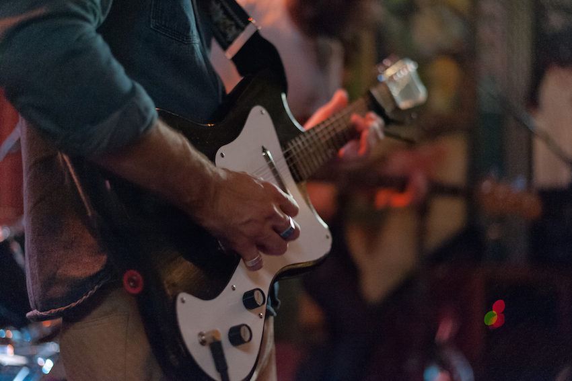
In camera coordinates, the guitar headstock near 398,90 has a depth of 117.4 cm.
